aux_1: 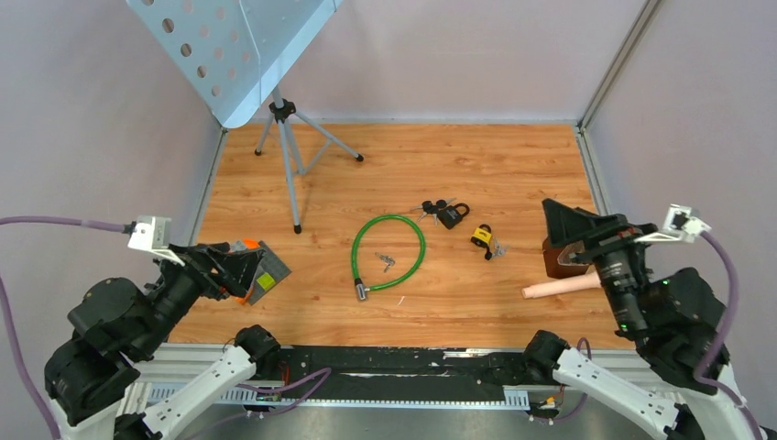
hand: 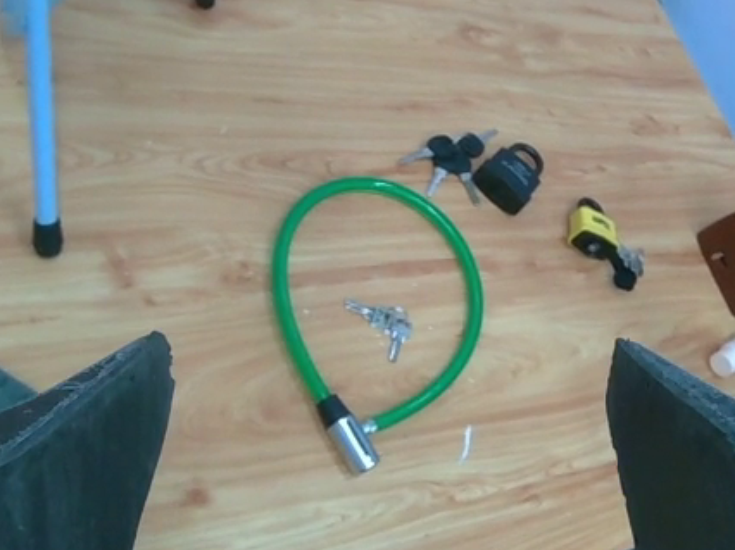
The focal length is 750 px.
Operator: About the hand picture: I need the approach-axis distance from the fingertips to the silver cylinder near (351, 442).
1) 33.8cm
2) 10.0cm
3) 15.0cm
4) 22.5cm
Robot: 3)
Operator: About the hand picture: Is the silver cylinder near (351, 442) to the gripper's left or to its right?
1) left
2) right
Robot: 1)
